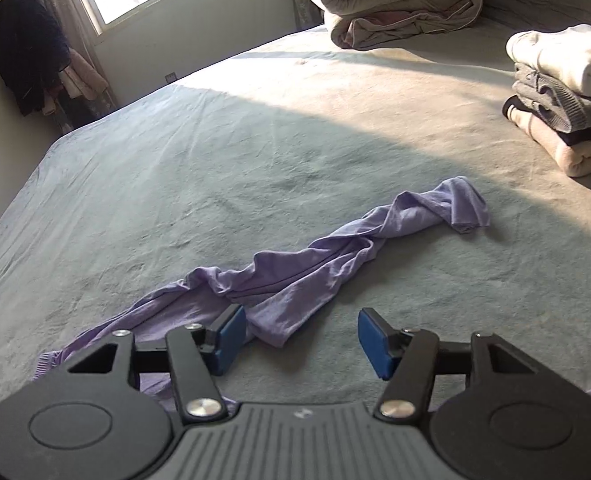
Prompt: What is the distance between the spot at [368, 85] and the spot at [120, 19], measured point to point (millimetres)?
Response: 2251

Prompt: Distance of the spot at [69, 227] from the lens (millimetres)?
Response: 588

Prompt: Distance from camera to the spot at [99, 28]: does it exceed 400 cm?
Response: No

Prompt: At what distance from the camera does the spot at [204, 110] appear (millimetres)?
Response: 775

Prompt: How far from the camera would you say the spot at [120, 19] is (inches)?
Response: 69.1

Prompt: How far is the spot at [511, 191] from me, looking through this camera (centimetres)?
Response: 30.0

